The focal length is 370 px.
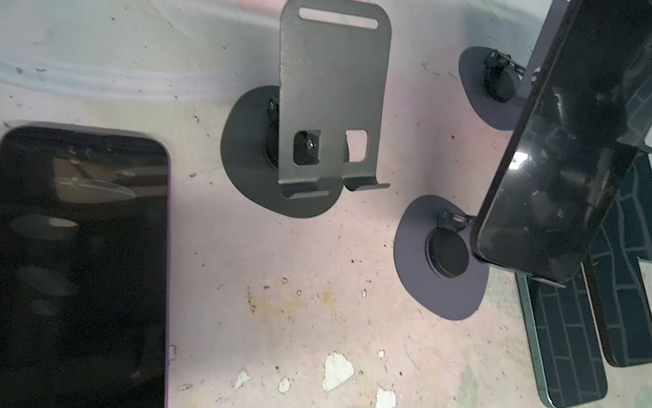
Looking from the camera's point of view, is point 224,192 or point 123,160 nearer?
point 123,160

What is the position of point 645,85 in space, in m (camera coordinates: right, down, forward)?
(0.160, -0.055, 0.182)

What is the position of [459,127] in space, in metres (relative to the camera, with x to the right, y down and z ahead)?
(0.115, -0.059, 0.316)

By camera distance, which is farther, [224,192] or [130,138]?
[224,192]

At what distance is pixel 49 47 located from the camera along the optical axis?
0.211 meters

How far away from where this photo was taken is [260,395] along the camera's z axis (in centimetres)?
19.2

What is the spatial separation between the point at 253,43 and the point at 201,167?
0.095 metres

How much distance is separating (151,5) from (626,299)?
0.439 metres

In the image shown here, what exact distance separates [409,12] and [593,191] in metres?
0.221

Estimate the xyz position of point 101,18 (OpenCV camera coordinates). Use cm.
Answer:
(-12.9, -9.9, 22.7)

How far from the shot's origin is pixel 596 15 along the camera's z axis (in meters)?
0.172

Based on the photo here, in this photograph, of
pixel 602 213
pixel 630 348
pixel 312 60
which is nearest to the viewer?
pixel 312 60

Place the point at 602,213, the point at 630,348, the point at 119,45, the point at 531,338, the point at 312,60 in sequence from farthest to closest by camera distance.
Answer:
the point at 630,348
the point at 531,338
the point at 119,45
the point at 602,213
the point at 312,60

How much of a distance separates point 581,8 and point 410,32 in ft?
0.567

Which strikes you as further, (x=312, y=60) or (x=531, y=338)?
(x=531, y=338)

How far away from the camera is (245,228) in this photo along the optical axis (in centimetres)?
21.9

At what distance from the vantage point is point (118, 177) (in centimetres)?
19.3

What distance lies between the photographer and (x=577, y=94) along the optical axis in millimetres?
179

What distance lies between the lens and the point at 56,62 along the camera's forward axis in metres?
0.210

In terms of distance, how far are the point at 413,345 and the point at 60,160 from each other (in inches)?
8.61

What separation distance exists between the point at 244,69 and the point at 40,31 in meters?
0.107

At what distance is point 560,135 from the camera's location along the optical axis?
0.598ft

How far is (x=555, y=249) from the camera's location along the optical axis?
0.198m
